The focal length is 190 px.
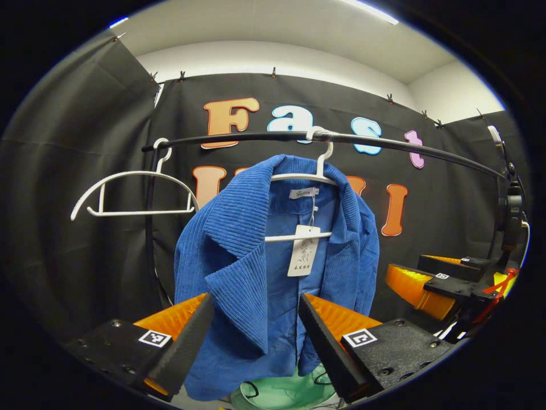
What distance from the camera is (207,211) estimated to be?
18.3 centimetres

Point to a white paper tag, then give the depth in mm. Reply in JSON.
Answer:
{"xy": [302, 257], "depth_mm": 284}

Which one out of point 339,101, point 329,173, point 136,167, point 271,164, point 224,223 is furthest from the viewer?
point 339,101

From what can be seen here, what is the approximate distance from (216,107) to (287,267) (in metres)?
0.92

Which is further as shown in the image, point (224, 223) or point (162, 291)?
point (162, 291)

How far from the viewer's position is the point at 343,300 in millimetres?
276

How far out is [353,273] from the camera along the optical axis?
280mm

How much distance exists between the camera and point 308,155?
0.80 m

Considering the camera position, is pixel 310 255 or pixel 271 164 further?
pixel 310 255

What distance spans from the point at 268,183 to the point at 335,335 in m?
0.17

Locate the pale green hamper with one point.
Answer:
[288, 393]

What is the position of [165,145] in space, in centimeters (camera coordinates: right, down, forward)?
(-24.5, -15.8, 34.4)

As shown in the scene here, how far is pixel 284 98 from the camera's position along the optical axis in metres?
0.81

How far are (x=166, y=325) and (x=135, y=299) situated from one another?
2.934 ft

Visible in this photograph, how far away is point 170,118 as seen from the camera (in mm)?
787

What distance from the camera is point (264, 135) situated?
295 mm

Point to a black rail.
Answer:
(410,146)

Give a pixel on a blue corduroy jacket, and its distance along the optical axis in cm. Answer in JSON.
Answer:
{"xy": [260, 267], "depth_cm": 17.5}

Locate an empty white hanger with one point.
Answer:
[135, 190]

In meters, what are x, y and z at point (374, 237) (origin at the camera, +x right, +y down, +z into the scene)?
(0.229, 0.080, 0.357)

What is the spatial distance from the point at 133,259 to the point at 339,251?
0.87 meters

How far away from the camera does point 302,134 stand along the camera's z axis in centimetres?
28.0
